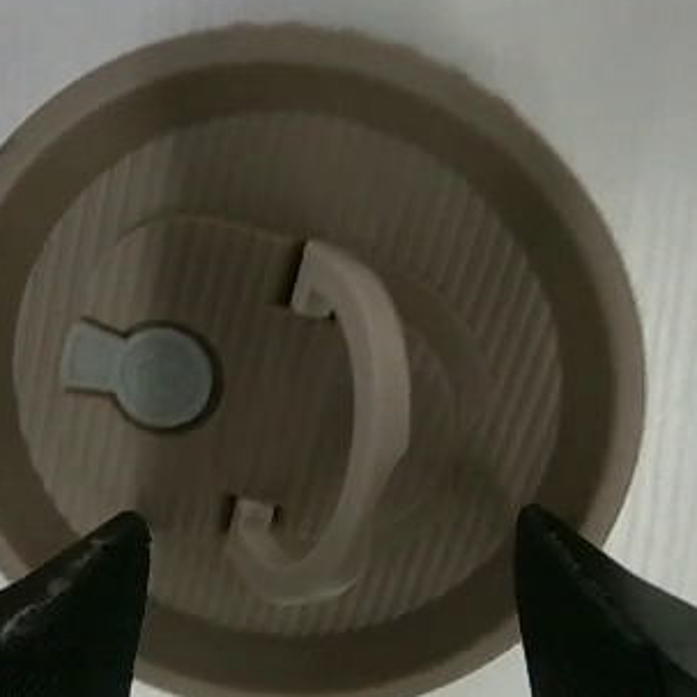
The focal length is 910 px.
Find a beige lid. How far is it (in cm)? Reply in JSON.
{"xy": [148, 215], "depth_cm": 14.5}
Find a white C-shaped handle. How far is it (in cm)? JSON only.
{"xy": [336, 286], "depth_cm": 13.8}
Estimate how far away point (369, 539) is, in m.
0.144
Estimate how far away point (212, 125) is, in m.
0.142
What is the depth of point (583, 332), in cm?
14.4
